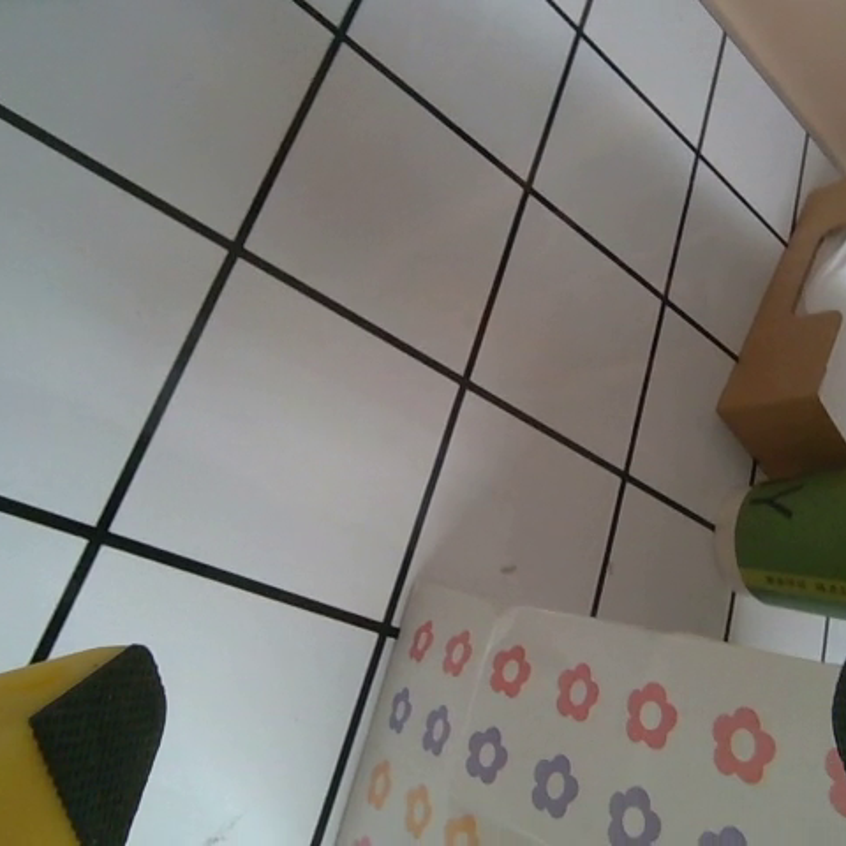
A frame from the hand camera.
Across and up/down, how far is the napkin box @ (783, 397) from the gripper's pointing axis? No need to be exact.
15 cm to the right / 7 cm down
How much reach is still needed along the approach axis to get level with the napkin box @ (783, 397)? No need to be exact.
approximately 26 cm
